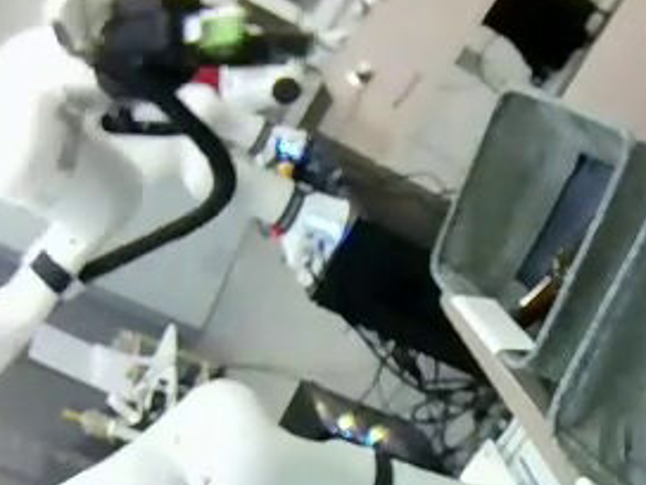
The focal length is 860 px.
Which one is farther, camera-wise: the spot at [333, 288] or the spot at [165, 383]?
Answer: the spot at [165, 383]
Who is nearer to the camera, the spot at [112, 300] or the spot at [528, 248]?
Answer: the spot at [528, 248]
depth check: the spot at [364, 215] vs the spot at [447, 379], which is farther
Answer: the spot at [447, 379]
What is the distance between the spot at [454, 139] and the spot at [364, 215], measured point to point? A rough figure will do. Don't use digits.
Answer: sixty-eight centimetres
